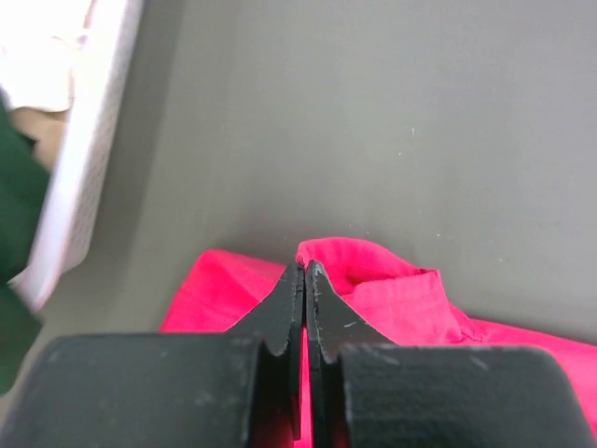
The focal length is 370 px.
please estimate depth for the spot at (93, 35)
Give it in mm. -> 190 mm
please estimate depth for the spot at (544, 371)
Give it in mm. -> 32 mm
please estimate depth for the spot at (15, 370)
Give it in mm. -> 159 mm
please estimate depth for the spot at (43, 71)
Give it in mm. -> 210 mm
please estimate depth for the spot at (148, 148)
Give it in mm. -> 287 mm
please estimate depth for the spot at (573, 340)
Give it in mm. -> 286 mm
